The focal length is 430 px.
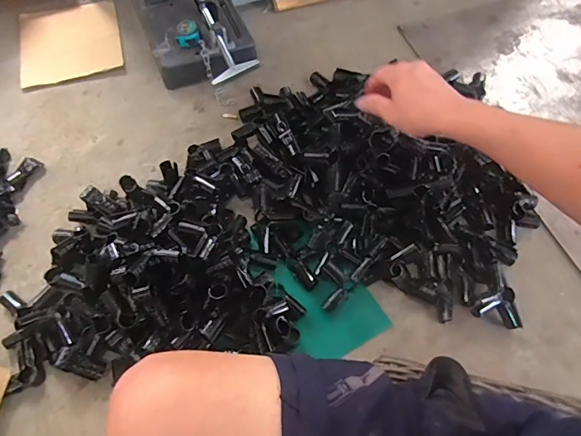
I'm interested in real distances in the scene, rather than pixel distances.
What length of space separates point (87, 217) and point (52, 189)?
0.14 m

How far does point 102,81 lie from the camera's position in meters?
1.12

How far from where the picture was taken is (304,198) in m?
0.94

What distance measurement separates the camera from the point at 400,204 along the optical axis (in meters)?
0.84

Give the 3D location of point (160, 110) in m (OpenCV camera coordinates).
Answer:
(-0.328, -0.270, 1.076)

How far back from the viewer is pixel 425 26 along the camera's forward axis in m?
1.24

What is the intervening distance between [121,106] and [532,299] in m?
1.04

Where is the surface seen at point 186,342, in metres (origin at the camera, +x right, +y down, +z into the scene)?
(-0.182, 0.219, 0.763)

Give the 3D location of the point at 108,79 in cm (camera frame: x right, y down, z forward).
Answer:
(-47.9, -36.5, 112.4)

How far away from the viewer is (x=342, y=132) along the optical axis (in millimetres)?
836

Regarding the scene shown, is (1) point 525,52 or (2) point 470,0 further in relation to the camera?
(2) point 470,0

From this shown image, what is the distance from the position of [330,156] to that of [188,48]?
0.51m

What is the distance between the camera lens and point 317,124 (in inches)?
39.66

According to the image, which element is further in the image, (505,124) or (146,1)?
(146,1)

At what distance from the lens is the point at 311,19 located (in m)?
1.24

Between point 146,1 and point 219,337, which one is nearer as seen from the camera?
point 219,337

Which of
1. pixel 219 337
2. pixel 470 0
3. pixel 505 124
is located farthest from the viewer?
pixel 470 0

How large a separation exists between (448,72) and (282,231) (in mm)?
615

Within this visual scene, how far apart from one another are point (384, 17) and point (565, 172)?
0.98 meters

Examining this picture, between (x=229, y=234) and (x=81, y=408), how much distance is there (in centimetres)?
39.3

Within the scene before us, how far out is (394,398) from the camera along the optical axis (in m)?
0.43

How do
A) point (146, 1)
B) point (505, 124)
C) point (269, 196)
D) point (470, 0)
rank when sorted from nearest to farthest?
point (505, 124), point (269, 196), point (146, 1), point (470, 0)

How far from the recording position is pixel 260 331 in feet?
2.49
